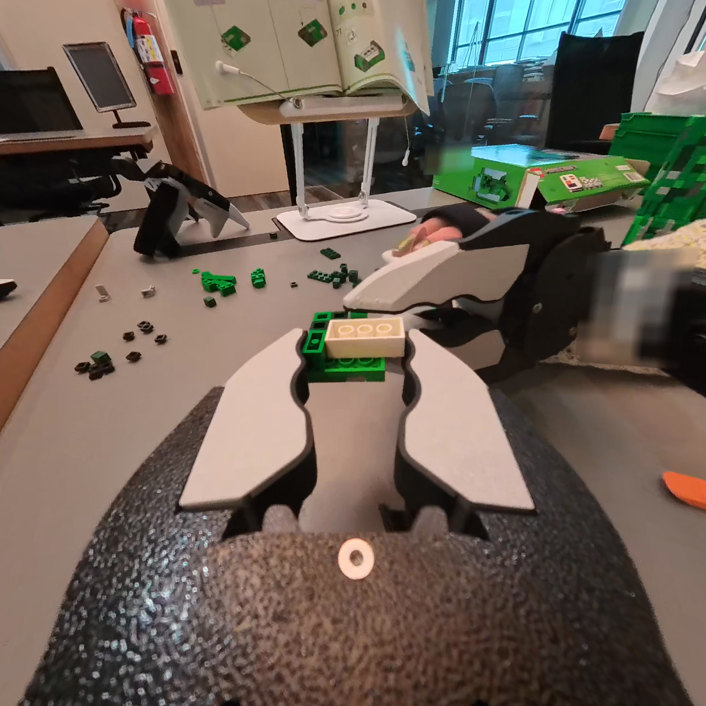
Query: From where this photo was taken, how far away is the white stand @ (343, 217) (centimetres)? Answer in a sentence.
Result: The range from the camera to the white stand @ (343, 217) is 52.3cm.
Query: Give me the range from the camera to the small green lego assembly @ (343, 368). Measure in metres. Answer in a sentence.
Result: The camera sees the small green lego assembly @ (343, 368) at a depth of 0.121m.
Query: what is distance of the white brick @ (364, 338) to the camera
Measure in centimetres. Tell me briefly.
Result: The white brick @ (364, 338) is at a depth of 11.8cm.
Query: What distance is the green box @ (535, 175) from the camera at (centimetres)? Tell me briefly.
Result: From the lens, the green box @ (535, 175) is about 46.1cm away.
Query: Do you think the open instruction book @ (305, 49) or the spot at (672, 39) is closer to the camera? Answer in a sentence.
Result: The nearer to the camera, of the open instruction book @ (305, 49) and the spot at (672, 39), is the open instruction book @ (305, 49).
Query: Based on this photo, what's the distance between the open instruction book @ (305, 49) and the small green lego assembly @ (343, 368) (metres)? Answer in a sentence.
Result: The open instruction book @ (305, 49) and the small green lego assembly @ (343, 368) sit about 0.451m from each other.
